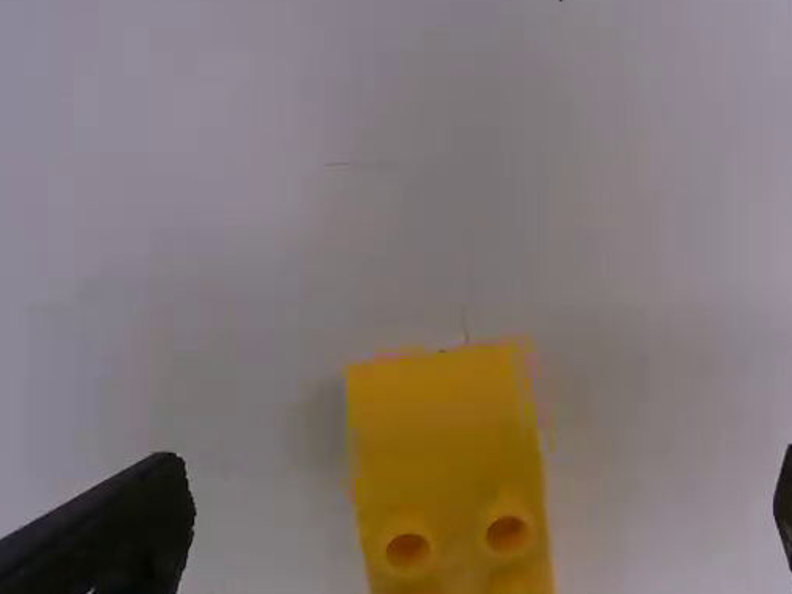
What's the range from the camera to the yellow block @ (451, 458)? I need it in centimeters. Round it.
9

